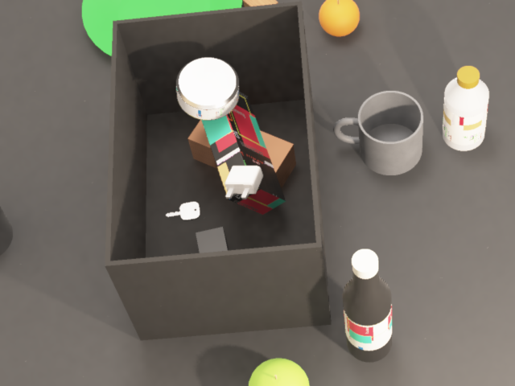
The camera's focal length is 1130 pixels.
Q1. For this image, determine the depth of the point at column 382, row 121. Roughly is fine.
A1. 167 cm

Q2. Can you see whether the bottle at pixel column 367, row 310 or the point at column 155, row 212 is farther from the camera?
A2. The point at column 155, row 212

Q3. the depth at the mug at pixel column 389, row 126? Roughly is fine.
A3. 167 cm

